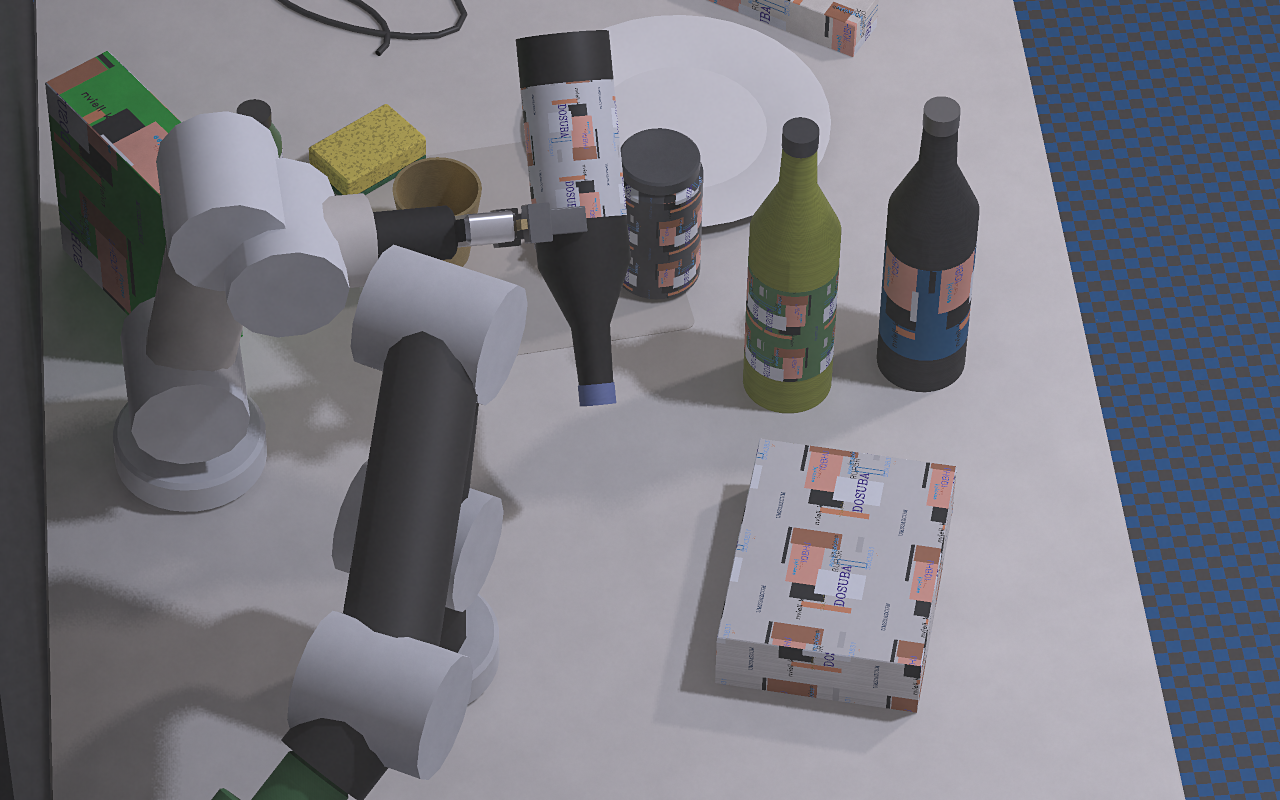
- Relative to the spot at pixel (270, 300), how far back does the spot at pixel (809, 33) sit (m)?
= 0.58
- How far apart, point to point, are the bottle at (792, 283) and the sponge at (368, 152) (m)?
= 0.47
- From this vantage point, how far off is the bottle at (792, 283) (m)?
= 4.00
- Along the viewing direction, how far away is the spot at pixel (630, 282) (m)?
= 4.19
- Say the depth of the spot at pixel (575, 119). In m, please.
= 3.90
